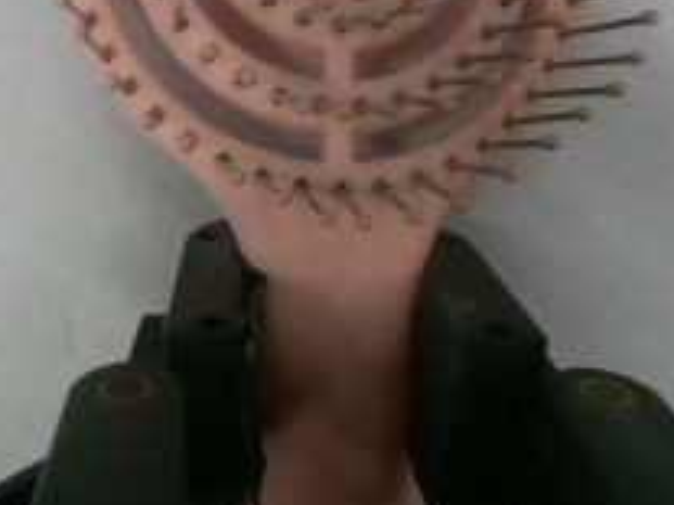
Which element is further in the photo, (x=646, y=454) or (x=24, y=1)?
(x=24, y=1)

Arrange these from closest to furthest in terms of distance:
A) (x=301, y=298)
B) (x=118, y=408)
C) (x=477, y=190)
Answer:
(x=118, y=408) → (x=301, y=298) → (x=477, y=190)

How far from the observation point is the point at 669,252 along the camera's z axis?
120 millimetres

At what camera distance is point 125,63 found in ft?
0.246

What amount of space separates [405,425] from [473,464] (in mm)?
13

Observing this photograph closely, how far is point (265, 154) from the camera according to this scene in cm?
7.9

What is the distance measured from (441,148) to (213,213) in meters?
0.033

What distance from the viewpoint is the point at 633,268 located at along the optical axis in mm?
119

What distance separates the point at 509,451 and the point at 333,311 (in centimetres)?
2.4

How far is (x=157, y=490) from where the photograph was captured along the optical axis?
0.179 feet

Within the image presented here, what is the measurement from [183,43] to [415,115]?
0.027 metres

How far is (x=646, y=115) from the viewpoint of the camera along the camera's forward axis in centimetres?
11.4

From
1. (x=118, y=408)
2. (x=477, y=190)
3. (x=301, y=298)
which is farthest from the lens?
(x=477, y=190)

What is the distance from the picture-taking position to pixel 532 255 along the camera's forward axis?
0.379ft

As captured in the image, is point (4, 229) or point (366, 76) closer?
point (366, 76)

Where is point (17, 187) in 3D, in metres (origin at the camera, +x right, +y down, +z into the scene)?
(-0.047, -0.010, 0.099)

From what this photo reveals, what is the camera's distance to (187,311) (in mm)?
73

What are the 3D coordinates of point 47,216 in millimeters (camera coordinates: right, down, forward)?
(-43, -5, 101)

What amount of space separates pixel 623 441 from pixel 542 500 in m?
0.012

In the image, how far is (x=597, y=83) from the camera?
0.109 meters

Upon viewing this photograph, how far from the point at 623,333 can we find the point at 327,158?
0.067m

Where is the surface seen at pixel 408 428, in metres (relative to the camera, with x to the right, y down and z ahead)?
(0.009, 0.022, 0.090)
